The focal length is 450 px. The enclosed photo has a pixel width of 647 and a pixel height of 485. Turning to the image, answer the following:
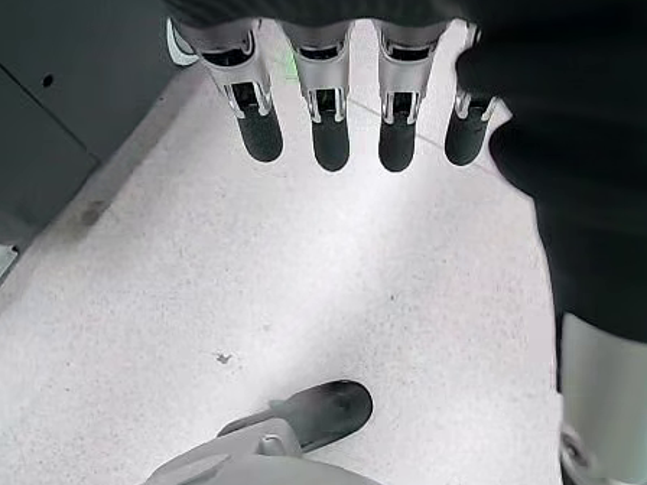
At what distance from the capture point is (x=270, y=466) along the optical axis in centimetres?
18.0

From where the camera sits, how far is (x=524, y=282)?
56.3 cm

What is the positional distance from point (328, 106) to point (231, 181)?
18.17 inches

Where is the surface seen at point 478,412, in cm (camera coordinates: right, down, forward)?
(18.7, 20.4, 50.9)

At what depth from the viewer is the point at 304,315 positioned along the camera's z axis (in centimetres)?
55.3

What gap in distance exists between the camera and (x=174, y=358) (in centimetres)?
53.8

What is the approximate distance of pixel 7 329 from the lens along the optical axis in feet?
1.815

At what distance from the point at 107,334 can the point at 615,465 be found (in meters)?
0.570

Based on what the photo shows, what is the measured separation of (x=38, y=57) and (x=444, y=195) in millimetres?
444

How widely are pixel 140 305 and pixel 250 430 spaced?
315mm

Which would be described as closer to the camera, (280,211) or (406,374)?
(406,374)

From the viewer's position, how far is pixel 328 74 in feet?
0.505

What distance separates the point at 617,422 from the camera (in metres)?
0.066

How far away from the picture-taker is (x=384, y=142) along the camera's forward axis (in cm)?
19.3

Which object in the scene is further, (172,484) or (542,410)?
(542,410)

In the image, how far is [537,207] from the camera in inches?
2.55

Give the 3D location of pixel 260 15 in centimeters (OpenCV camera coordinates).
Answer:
(-1.0, -3.9, 8.7)

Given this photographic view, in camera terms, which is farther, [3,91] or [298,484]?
[3,91]

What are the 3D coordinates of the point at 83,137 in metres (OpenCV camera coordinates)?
(-0.244, -0.104, 0.515)

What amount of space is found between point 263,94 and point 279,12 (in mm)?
67

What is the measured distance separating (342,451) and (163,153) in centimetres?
43.6

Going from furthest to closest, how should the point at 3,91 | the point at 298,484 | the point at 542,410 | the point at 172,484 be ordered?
the point at 542,410 → the point at 3,91 → the point at 172,484 → the point at 298,484

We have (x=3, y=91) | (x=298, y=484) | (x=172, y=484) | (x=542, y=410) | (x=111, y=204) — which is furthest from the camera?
(x=111, y=204)
